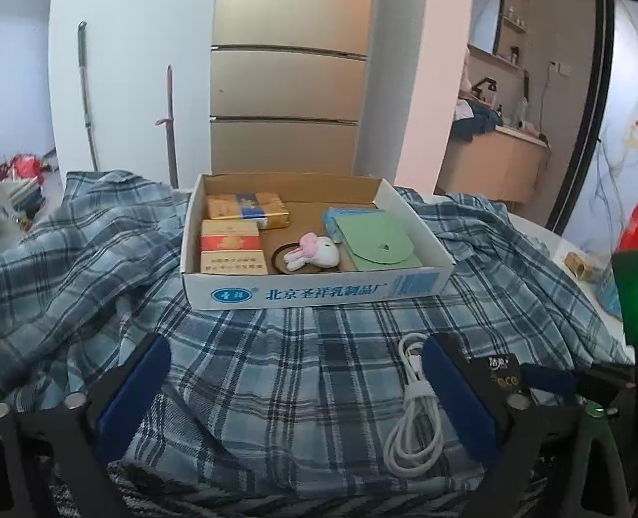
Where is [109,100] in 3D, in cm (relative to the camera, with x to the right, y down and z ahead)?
(-100.4, -76.3, 110.5)

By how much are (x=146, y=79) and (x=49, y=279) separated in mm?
1379

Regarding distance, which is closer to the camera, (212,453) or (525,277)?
(212,453)

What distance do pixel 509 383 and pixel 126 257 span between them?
0.327 m

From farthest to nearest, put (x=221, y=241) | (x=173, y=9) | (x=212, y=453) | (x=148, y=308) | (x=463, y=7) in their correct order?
1. (x=173, y=9)
2. (x=463, y=7)
3. (x=221, y=241)
4. (x=148, y=308)
5. (x=212, y=453)

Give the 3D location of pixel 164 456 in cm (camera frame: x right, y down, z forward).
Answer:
(-8.4, 11.3, 13.3)

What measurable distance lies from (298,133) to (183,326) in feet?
3.014

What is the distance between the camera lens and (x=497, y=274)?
0.333 meters

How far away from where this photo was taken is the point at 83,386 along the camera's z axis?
0.138 metres

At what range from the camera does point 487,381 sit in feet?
0.246

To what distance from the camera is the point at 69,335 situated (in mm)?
160

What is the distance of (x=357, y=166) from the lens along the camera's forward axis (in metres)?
1.653

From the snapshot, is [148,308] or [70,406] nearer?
[70,406]

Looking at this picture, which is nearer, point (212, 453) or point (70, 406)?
point (70, 406)

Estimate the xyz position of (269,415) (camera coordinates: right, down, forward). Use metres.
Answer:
(-0.029, 0.096, 0.172)

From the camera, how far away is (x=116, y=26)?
894 mm

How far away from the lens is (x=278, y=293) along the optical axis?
0.774 feet

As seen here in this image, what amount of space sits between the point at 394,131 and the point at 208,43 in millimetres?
944

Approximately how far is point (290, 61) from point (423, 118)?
61.0 centimetres

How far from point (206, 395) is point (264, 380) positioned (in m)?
0.041

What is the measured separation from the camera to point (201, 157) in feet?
4.709

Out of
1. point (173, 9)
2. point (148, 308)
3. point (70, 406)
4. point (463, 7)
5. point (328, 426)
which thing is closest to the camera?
point (70, 406)

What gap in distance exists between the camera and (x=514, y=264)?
330 millimetres
